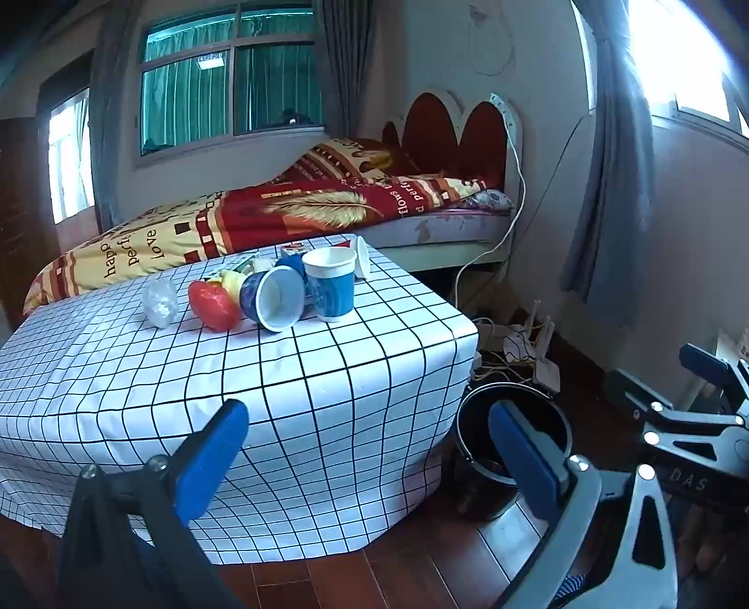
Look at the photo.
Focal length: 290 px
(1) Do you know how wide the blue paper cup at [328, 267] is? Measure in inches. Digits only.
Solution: 2.2
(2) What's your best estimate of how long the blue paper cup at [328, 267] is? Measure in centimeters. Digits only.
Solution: 10.0
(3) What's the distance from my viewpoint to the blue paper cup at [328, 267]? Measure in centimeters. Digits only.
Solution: 33.0
